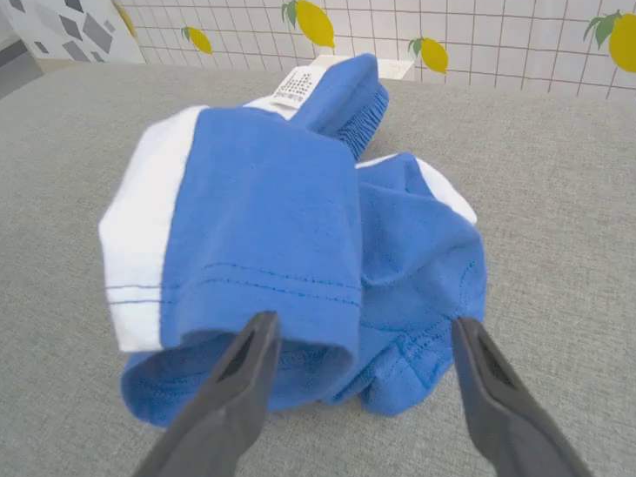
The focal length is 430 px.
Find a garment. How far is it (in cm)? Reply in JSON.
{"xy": [252, 227], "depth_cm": 13.1}
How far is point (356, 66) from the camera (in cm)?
22.2
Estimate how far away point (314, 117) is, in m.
0.21
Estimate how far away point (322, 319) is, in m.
0.12
